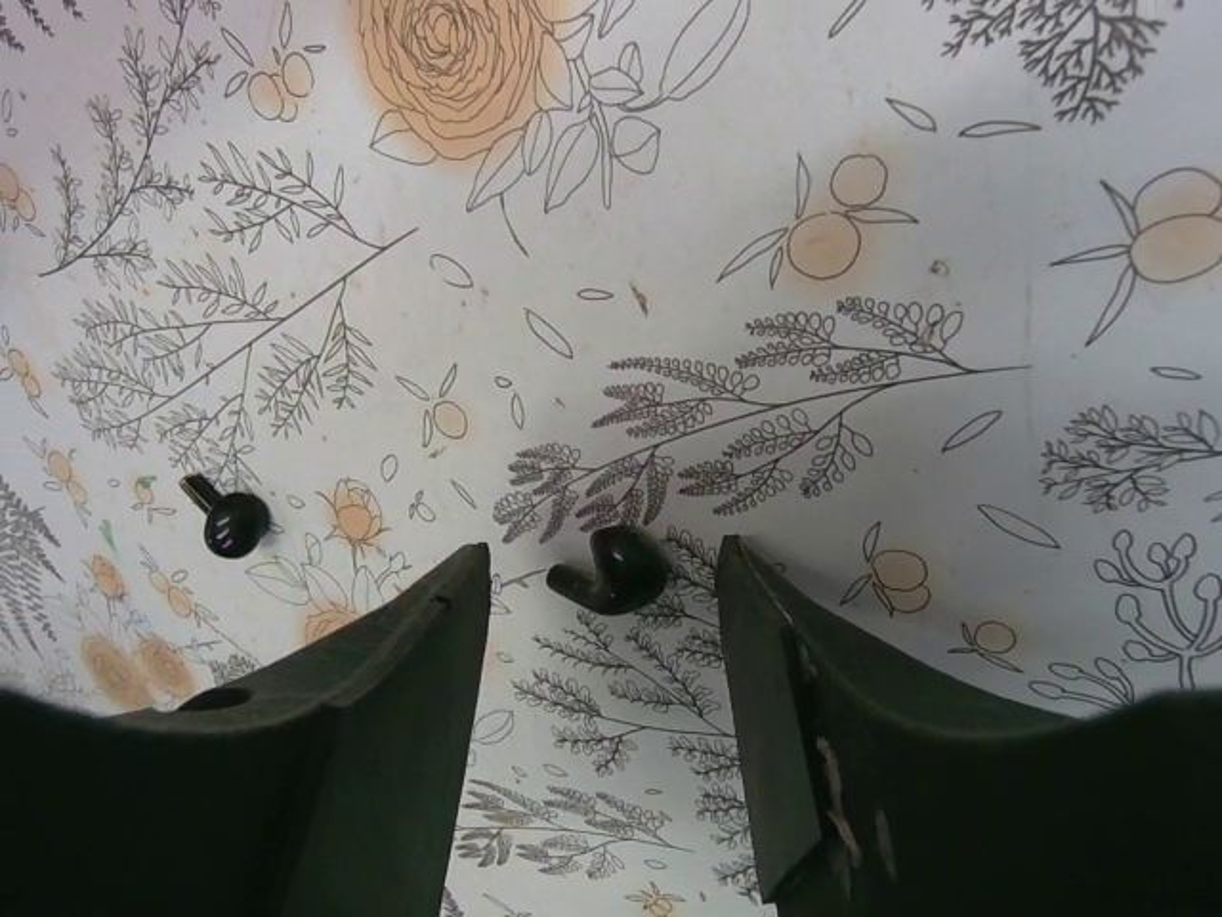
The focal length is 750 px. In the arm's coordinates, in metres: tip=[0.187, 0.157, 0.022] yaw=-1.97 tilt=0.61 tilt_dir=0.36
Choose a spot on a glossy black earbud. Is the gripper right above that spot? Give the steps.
Glossy black earbud: pixel (631, 577)
Spot straight below the gripper: (616, 550)
Error right in the picture ≈ 0.004 m
Error up in the picture ≈ -0.005 m
Picture right, in the arm's axes = (cos(yaw), sin(yaw)) = (cos(-1.97), sin(-1.97)) = (-0.389, -0.921)
Picture up, in the arm's axes = (-sin(yaw), cos(yaw)) = (0.921, -0.389)
Move = error right × picture right + error up × picture up = 0.004 × (-0.389, -0.921) + (-0.005) × (0.921, -0.389) = (-0.006, -0.002) m
Goal = tip + move = (0.187, 0.157) + (-0.006, -0.002) = (0.181, 0.155) m
Length of the move = √((-0.006)² + (-0.002)²) = 0.006 m
Lined up (within 0.02 m)? 0.006 < 0.02, so yes
